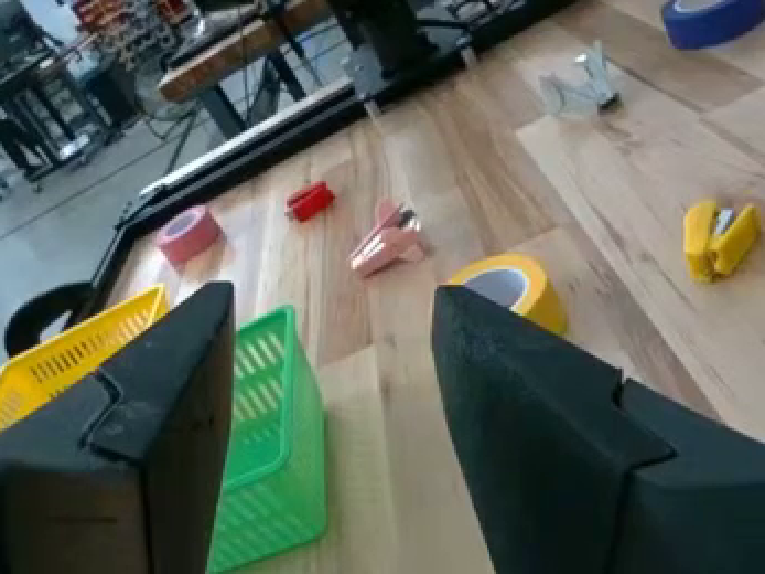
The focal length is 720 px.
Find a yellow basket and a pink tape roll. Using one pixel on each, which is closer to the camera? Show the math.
Yellow basket: pixel (62, 360), depth ~ 54.0 cm
Pink tape roll: pixel (190, 232), depth ~ 69.5 cm
Comparison: 54.0 < 69.5
Answer: yellow basket
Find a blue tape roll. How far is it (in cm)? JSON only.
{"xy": [713, 12], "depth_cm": 48.8}
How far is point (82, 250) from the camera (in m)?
3.67
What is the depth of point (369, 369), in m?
0.41
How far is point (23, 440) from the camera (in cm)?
6.1
